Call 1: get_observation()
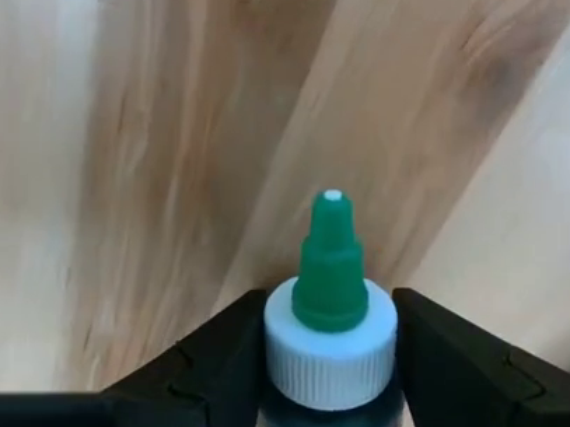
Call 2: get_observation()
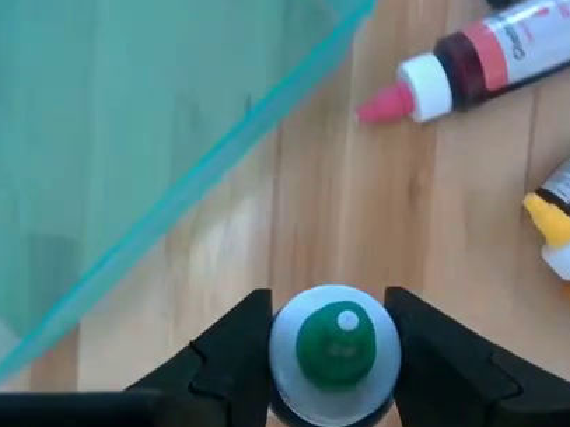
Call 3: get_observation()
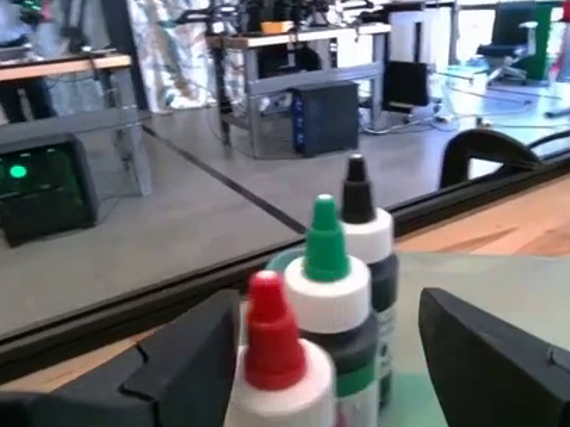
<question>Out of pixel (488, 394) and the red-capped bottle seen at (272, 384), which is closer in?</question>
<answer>pixel (488, 394)</answer>
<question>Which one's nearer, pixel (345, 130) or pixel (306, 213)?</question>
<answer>pixel (306, 213)</answer>
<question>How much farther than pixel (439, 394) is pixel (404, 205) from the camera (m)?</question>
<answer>0.298</answer>
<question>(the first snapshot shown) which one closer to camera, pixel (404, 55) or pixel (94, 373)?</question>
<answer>pixel (404, 55)</answer>
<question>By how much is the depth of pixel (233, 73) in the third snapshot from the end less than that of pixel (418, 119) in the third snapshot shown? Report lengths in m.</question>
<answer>3.829</answer>
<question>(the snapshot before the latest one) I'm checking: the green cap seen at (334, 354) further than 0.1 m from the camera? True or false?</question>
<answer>false</answer>
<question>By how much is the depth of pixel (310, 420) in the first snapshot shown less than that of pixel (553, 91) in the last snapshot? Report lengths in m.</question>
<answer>4.077</answer>
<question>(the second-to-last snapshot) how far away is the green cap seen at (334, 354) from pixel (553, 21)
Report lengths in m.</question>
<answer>0.180</answer>
